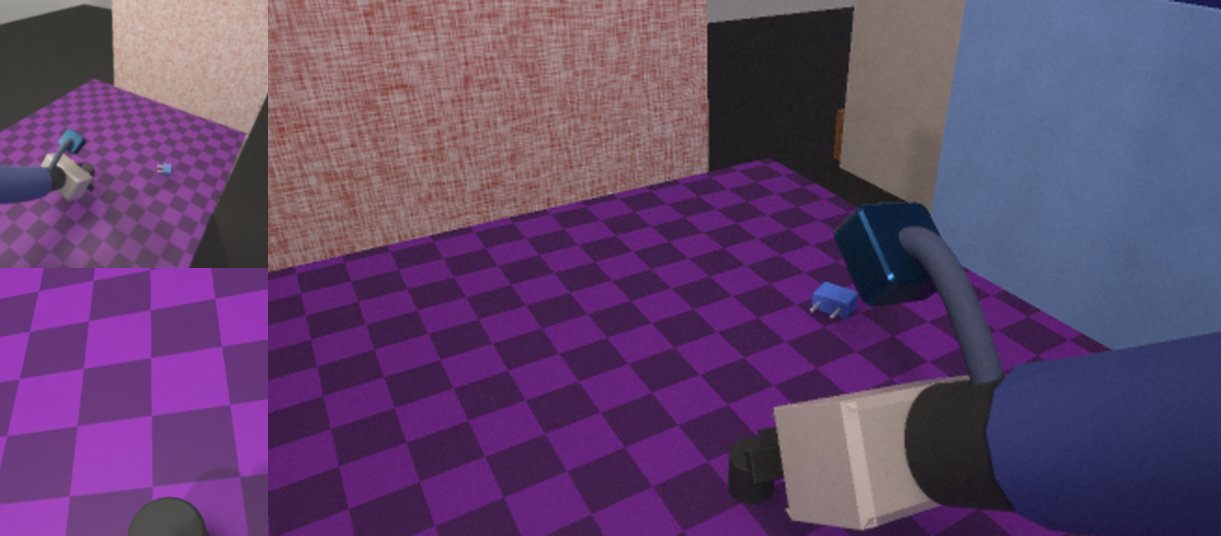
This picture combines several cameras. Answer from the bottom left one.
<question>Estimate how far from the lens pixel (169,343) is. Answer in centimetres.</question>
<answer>approximately 25.4 centimetres</answer>
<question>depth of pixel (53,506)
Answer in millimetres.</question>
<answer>approximately 209 millimetres</answer>
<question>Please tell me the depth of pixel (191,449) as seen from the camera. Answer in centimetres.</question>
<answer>approximately 20.7 centimetres</answer>
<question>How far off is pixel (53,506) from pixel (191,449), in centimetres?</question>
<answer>approximately 7.2 centimetres</answer>
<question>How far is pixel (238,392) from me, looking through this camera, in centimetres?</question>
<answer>approximately 22.0 centimetres</answer>
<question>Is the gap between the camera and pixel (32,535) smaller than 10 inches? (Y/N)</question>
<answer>Y</answer>
